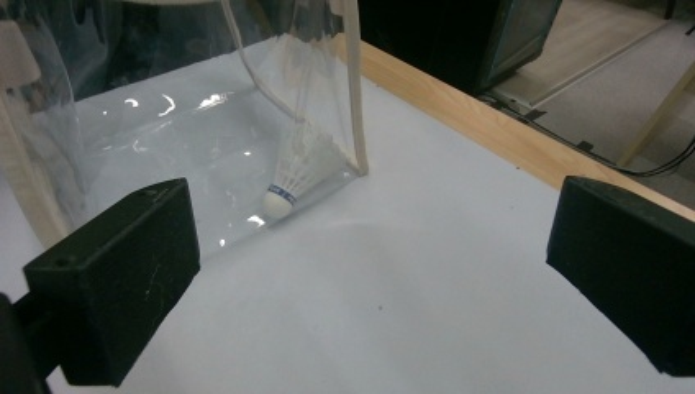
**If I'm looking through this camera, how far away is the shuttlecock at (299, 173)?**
Roughly 34.1 cm.

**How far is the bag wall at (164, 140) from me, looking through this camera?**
Roughly 37.9 cm.

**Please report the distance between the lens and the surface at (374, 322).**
Roughly 24.7 cm.

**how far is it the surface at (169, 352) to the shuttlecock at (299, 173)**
Roughly 17.9 cm.

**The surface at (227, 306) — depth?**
Roughly 25.4 cm.

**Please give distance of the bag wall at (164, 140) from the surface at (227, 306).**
Roughly 21.6 cm.

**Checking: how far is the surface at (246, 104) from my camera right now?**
Roughly 42.5 cm.

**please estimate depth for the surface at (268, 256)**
Roughly 28.1 cm.

